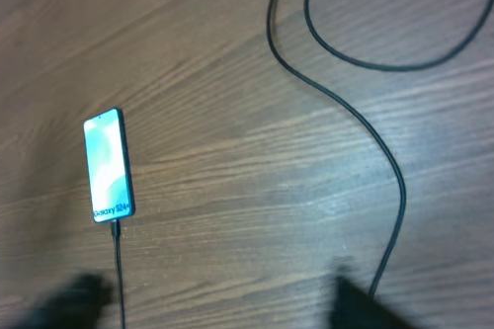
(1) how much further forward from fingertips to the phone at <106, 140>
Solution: About 0.369 m
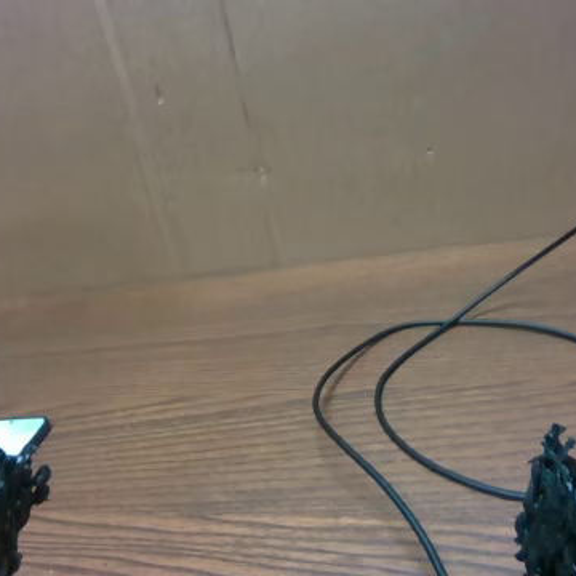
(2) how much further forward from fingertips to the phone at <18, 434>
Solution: About 0.268 m
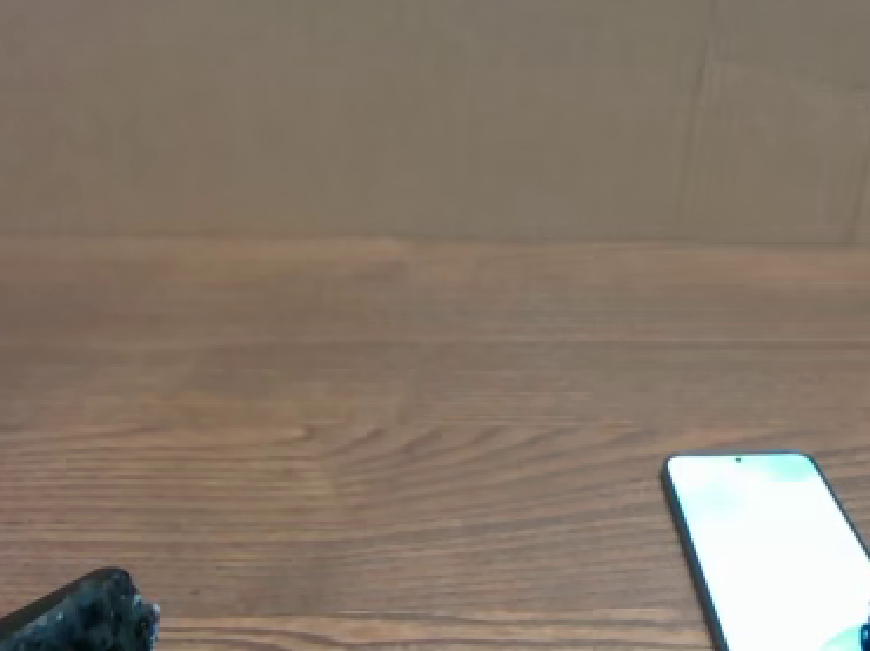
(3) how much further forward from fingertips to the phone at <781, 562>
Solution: About 0.172 m
